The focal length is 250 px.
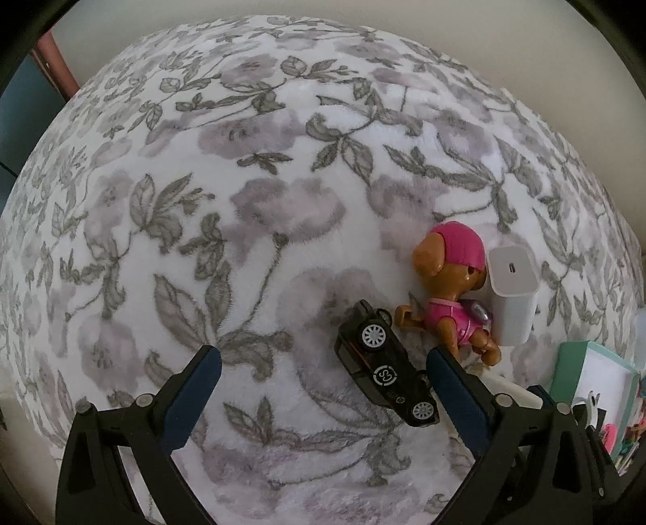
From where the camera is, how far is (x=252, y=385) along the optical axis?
0.399 feet

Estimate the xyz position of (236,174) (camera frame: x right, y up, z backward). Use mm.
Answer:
(-56, 67, -146)

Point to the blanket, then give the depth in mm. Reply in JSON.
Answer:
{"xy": [283, 121], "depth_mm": 147}

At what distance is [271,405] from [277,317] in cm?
4.9

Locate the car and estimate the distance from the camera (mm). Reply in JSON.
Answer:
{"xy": [383, 364], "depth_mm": 98}

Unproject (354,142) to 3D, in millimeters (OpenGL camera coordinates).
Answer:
(22, 94, -154)

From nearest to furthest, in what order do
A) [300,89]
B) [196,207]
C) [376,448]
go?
[376,448] → [196,207] → [300,89]

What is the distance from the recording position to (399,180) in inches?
5.89

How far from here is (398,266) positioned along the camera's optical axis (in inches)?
5.41

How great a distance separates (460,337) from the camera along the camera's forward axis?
0.354 feet

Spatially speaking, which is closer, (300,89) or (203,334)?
(203,334)

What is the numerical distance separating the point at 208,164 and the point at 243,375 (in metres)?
0.138

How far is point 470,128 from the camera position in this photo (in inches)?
6.00

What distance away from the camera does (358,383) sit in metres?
0.107

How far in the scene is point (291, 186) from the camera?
5.73 inches

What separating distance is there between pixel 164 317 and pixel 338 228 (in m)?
0.117

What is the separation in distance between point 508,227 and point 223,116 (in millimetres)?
241

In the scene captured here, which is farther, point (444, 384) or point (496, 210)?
point (496, 210)

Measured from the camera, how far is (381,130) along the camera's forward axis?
0.513 ft
